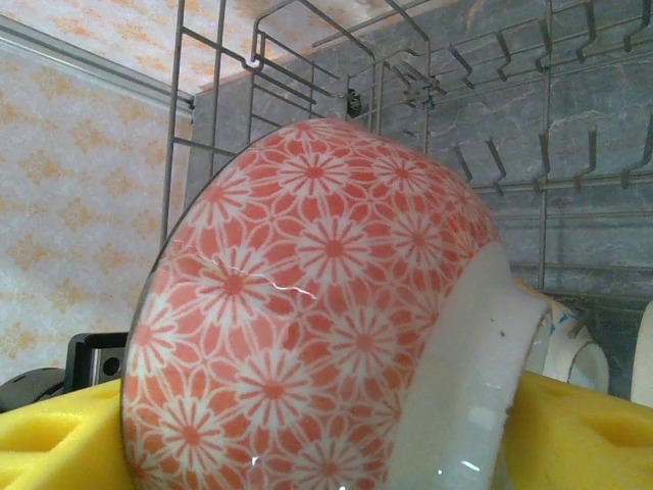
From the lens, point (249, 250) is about 68 millimeters away.
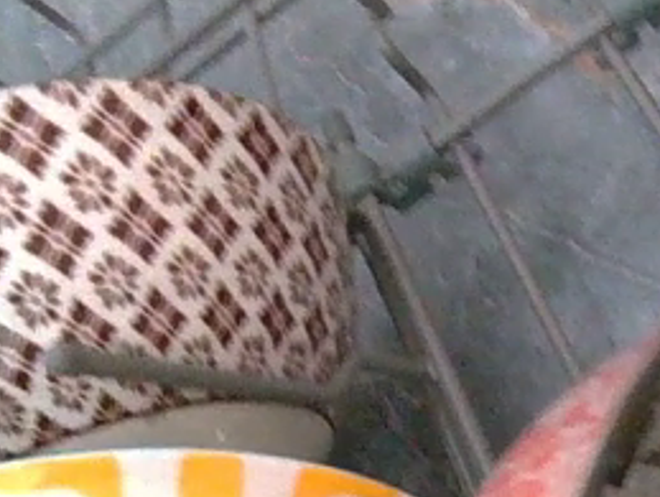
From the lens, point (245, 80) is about 323 millimeters away.
